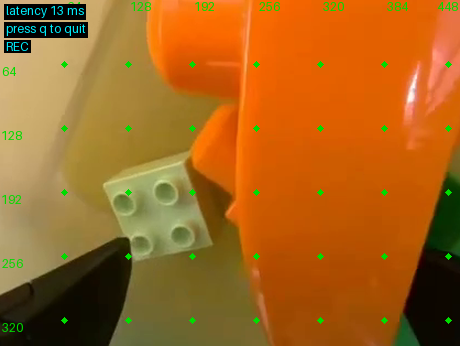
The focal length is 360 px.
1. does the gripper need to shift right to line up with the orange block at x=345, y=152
Yes
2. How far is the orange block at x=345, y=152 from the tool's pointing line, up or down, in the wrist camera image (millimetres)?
up: 40
